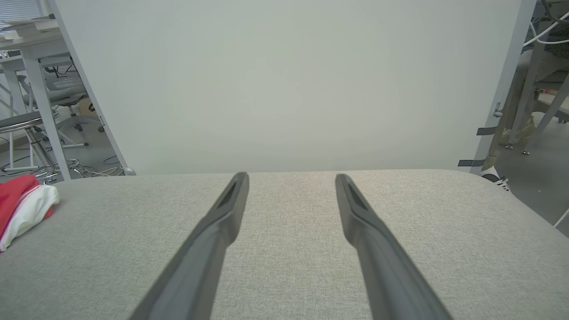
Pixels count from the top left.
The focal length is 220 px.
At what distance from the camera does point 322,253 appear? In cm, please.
26.8
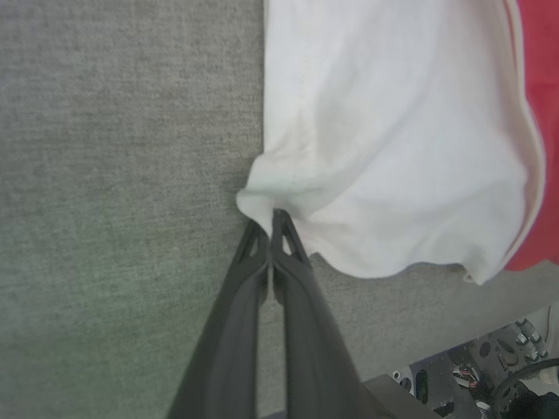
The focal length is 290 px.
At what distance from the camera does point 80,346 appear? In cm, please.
8.7
